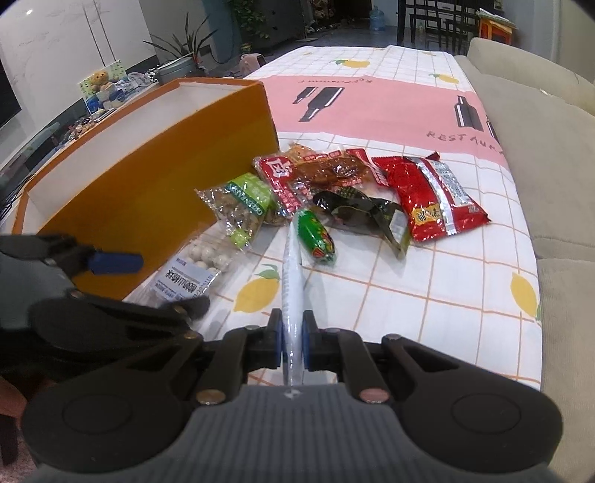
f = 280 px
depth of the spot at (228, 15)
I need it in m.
roughly 2.063 m
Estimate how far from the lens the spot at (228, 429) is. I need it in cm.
roughly 4.5 cm
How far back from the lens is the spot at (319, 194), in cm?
roughly 23.2 cm
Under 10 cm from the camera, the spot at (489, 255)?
no
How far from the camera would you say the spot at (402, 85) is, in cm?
roughly 46.7 cm
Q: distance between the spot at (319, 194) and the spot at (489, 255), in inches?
roughly 6.4 in
